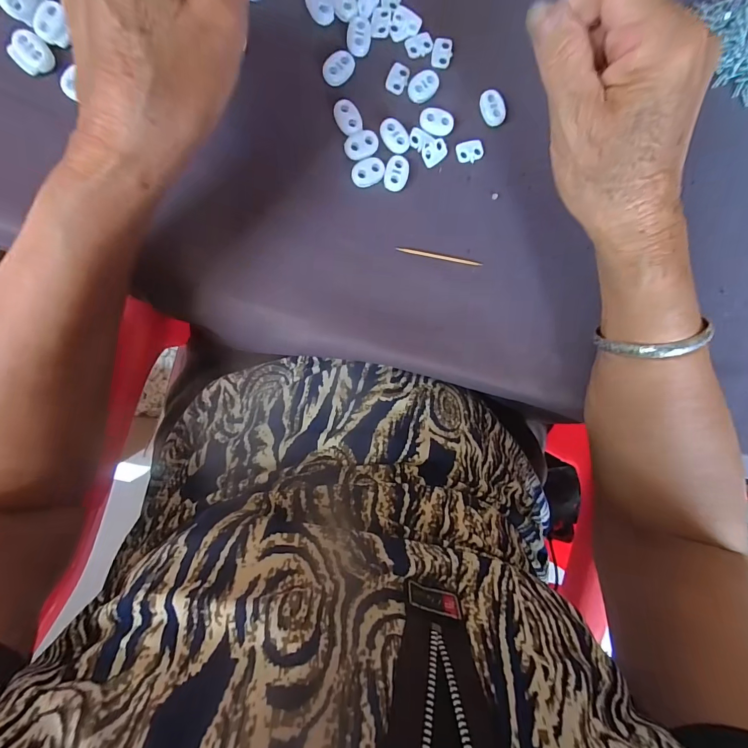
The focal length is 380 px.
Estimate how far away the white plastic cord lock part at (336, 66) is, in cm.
23.7
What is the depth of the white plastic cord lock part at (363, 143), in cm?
24.1
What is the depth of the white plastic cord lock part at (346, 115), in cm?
23.8
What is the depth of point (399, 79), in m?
0.24
